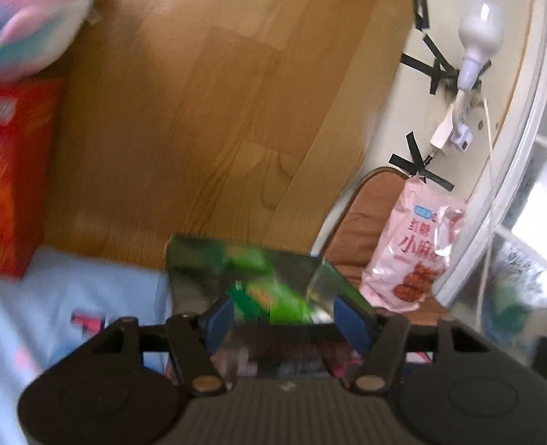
A straight line from the surface at 262,91 to the surface at 436,127 would be 33.4 centimeters long.
From the viewpoint of this photo, the surface at 470,317 is 54.4 centimeters away.
Of the surface at 128,307 and the surface at 484,356, the one with the larger depth is the surface at 128,307.
From where the picture was taken, the surface at 274,60 is about 28.1 centimeters away.
